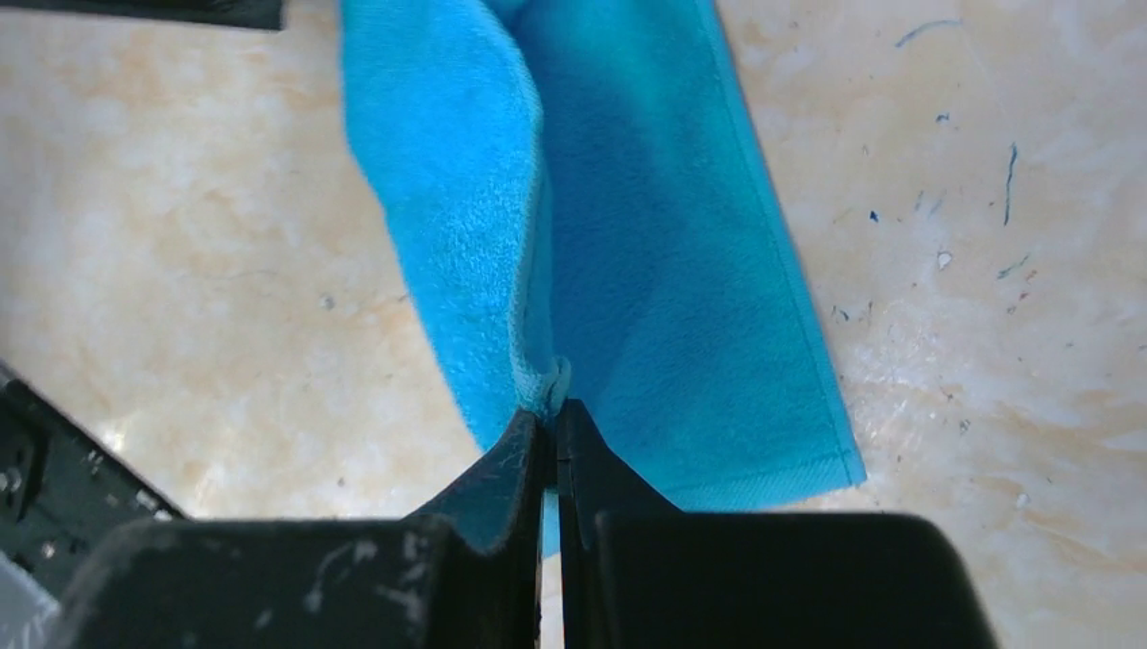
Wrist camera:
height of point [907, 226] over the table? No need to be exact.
It's 0 cm up.
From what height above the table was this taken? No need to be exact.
The camera is at 22 cm.
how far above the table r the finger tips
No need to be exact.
I'd estimate 9 cm.
